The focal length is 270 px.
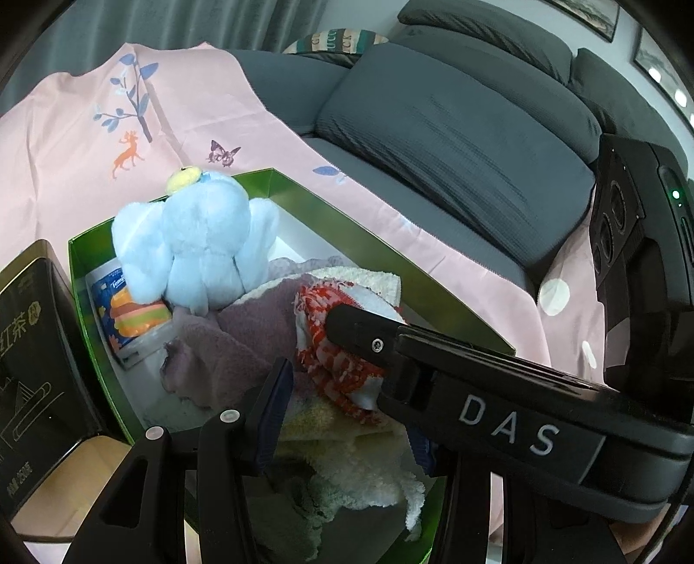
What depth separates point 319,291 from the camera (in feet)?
0.379

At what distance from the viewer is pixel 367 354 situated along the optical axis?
9.1 cm

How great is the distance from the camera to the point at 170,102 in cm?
27.7

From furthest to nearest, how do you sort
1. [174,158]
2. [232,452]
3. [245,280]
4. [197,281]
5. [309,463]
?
[174,158] > [245,280] > [197,281] > [309,463] > [232,452]

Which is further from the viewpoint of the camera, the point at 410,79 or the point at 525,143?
the point at 410,79

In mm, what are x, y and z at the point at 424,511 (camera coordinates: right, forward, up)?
(42, 101, -111)

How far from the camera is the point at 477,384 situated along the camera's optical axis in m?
0.040

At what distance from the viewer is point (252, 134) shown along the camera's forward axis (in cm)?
37.3

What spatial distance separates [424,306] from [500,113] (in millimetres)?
562

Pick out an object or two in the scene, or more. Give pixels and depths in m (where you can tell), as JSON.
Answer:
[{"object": "grey sofa", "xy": [456, 143], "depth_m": 0.451}, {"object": "green box", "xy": [378, 256], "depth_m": 0.207}, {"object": "pale blue toy", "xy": [200, 247], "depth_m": 0.151}, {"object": "dark tin", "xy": [31, 347]}, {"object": "tissue pack", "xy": [126, 317], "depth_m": 0.135}]

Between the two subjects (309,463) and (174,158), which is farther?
(174,158)

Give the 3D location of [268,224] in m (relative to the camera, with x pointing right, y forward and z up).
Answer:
(-0.059, 0.195, 0.057)

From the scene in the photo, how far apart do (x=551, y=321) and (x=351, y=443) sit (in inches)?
18.02

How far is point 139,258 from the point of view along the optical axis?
0.140m

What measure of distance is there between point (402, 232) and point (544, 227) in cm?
32.6

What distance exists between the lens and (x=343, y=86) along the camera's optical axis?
1.716 ft

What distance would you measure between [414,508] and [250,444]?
0.081m

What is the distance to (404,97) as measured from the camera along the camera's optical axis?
47.1 centimetres
